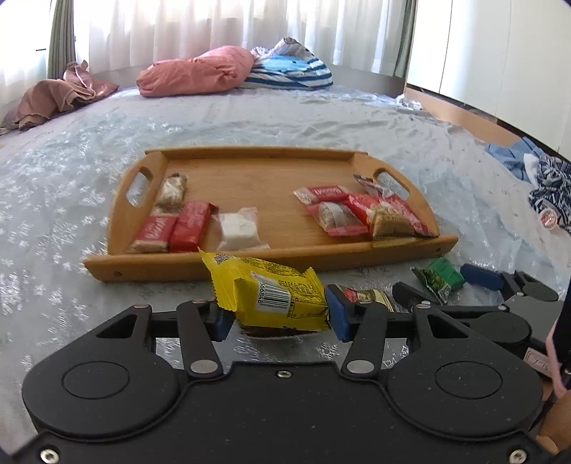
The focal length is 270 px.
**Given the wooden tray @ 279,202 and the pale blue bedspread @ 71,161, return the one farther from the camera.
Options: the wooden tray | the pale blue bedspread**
the pale blue bedspread

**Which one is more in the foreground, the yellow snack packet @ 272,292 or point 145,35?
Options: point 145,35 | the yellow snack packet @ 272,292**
the yellow snack packet @ 272,292

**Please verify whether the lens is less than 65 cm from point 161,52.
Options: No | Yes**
No

